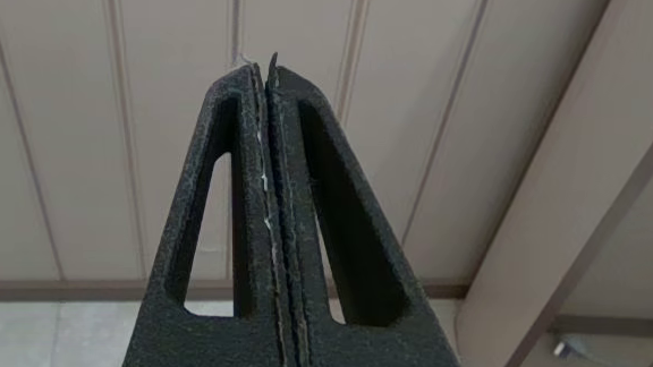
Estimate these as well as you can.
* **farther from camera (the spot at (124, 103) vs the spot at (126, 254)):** The spot at (126, 254)
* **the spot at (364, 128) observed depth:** 889 mm
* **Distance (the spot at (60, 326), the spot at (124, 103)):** 432 mm
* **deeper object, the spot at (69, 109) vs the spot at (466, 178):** The spot at (466, 178)
